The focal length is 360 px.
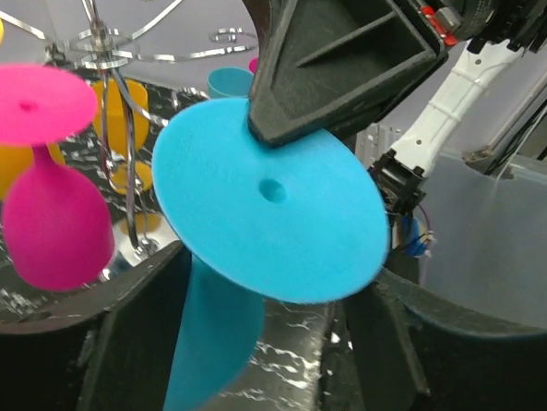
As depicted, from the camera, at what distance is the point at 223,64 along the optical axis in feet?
2.55

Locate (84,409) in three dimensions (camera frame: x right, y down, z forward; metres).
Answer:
(-0.037, 0.040, 0.069)

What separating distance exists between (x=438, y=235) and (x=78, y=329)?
672mm

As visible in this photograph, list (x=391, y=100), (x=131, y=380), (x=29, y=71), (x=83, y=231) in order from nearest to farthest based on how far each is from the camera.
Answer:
1. (x=131, y=380)
2. (x=391, y=100)
3. (x=29, y=71)
4. (x=83, y=231)

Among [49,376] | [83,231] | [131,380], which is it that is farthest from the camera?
[83,231]

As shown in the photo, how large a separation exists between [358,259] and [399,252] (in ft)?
1.75

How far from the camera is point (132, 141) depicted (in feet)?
1.27

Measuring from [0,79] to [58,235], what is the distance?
0.11 meters

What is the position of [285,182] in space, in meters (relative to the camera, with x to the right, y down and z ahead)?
(0.004, -0.007, 0.110)

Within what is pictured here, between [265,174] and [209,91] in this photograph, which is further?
[209,91]

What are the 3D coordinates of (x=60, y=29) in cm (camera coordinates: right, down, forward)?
(-49.8, -41.2, 82.5)

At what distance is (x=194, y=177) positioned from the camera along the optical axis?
0.319 feet

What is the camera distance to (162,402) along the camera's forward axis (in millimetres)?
113

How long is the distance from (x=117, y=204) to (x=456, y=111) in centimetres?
51.8

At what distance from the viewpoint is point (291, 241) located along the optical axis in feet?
0.32

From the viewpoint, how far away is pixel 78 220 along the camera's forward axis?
27.0 cm

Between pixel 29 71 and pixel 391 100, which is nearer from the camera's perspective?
pixel 391 100

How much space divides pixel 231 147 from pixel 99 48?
0.23 meters

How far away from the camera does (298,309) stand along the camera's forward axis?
51.0 centimetres

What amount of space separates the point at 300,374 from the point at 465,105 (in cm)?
40.7

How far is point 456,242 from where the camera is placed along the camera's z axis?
0.64m

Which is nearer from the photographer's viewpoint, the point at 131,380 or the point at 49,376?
the point at 49,376

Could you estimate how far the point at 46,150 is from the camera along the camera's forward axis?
0.778 feet
